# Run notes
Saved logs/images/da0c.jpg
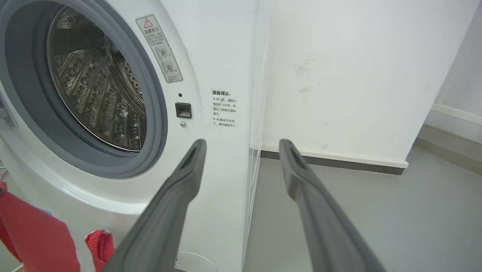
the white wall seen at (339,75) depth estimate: 752 millimetres.
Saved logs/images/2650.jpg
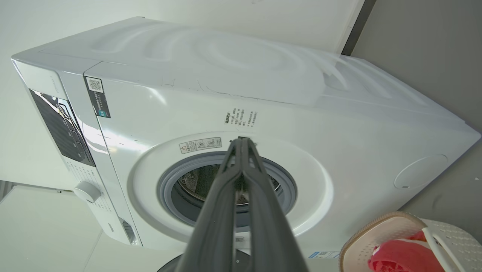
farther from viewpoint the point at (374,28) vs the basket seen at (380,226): The point at (374,28).
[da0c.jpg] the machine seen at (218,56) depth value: 206 millimetres.
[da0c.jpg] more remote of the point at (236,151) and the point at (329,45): The point at (329,45).
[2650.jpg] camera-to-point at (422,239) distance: 380 millimetres.
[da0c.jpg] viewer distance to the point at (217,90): 225 millimetres.
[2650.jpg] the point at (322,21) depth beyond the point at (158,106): 470 millimetres.
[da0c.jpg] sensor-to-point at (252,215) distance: 684 millimetres.
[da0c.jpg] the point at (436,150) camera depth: 1037 millimetres.
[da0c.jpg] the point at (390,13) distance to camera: 627 millimetres.
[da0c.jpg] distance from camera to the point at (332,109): 815 millimetres.
